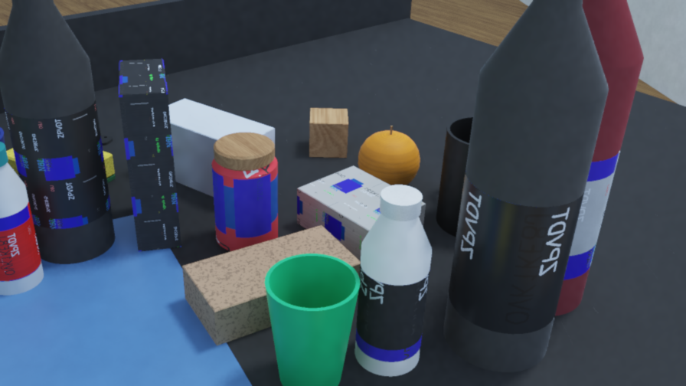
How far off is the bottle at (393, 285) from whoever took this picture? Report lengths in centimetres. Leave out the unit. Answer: 51.8
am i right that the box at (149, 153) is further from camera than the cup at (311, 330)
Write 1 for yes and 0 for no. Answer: 1
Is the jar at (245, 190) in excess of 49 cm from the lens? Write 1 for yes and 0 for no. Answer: 1
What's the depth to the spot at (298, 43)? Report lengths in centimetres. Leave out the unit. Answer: 128.9
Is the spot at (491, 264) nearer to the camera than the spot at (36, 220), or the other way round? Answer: spot at (491, 264)
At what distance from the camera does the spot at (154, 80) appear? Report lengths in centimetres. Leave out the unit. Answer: 64.5
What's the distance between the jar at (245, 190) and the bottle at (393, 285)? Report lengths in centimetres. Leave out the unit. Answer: 20.1
